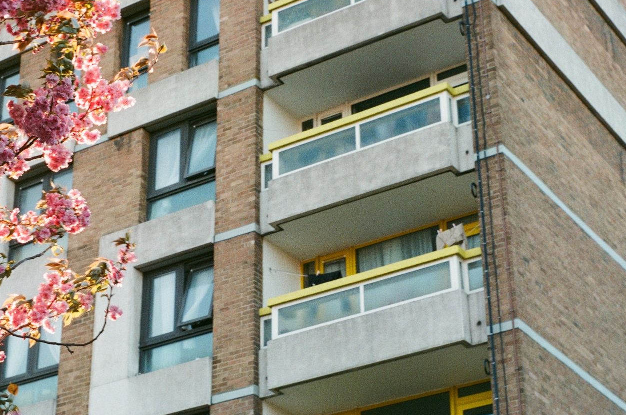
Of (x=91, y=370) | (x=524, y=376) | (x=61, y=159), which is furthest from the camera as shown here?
(x=91, y=370)

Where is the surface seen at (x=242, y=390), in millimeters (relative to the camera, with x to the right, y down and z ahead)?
(-1132, 2937, 21221)

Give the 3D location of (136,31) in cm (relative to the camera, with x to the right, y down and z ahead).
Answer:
(-357, -356, 2678)

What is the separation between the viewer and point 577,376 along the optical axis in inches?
838

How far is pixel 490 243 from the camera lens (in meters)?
20.3

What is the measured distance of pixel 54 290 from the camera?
13.6 metres

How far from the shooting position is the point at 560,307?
21378 mm

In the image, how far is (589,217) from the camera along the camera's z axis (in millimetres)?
23740

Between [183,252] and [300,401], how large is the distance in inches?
140

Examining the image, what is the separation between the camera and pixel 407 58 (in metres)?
23.5

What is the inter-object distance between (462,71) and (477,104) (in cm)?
234

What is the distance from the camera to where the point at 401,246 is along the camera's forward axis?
23.1m

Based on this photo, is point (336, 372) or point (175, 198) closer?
point (336, 372)

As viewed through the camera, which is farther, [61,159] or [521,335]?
[521,335]

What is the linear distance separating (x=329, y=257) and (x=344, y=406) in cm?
298

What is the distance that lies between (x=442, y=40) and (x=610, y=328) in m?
5.78

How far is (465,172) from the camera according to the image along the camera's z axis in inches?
842

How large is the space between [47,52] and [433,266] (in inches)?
425

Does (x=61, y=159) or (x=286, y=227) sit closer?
(x=61, y=159)

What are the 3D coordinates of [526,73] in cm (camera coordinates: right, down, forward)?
(368, -230, 2291)

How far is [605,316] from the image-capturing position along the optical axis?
23028 millimetres

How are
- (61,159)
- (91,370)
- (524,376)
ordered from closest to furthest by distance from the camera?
(61,159)
(524,376)
(91,370)

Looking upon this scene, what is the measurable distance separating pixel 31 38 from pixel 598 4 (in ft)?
57.2
